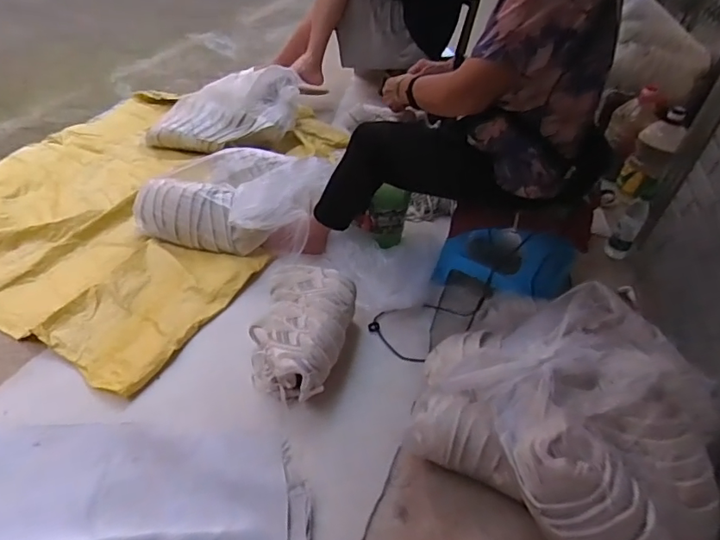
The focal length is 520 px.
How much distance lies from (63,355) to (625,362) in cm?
110.0

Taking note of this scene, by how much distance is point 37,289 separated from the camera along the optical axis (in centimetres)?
126.9

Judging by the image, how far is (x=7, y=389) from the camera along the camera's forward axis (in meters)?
1.048

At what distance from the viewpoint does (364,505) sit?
0.969 meters

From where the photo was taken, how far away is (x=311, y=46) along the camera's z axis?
7.742 ft

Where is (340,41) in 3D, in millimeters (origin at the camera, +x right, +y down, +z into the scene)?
(-92, -1042, 2391)

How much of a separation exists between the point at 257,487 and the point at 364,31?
202.4cm

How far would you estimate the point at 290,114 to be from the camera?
2004 mm

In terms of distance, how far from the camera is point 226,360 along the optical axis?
116.9 cm

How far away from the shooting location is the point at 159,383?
110.8cm

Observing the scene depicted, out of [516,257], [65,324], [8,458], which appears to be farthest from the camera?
[516,257]

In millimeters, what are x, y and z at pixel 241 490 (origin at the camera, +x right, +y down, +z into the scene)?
(-208, 385, 909)

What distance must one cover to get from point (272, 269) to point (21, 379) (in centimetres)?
60.4

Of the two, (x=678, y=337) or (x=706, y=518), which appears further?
(x=678, y=337)

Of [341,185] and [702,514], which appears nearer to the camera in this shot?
[702,514]

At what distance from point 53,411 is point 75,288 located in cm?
36.5

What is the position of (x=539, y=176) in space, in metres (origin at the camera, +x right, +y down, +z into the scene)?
(0.391, -0.204, 1.156)

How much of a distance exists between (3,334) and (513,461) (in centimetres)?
110.2

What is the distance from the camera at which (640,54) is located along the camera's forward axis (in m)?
2.227

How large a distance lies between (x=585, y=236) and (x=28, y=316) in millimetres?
1311

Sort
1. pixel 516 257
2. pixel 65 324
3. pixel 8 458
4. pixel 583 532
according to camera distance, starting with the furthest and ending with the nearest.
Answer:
pixel 516 257 > pixel 65 324 > pixel 8 458 > pixel 583 532

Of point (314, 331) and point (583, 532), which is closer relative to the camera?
point (583, 532)

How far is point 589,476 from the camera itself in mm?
776
